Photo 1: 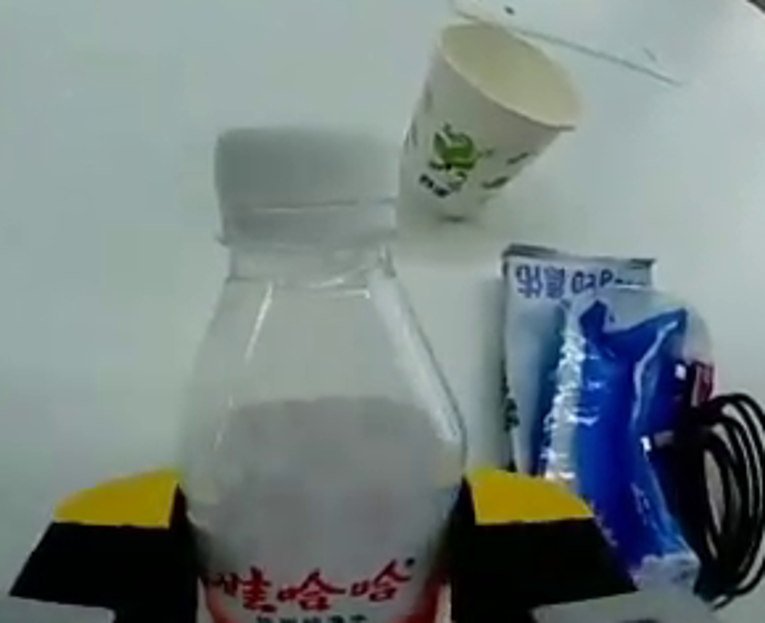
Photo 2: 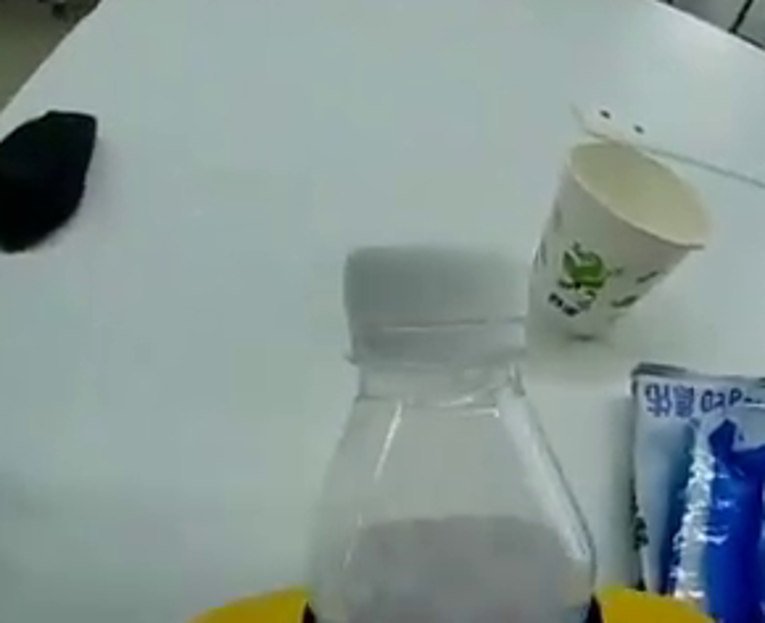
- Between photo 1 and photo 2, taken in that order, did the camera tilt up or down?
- up
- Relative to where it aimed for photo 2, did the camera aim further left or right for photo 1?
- right
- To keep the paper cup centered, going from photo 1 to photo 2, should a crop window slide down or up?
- down
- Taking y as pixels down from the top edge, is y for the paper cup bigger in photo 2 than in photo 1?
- yes
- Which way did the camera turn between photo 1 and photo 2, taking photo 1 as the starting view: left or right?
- left
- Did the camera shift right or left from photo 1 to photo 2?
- left
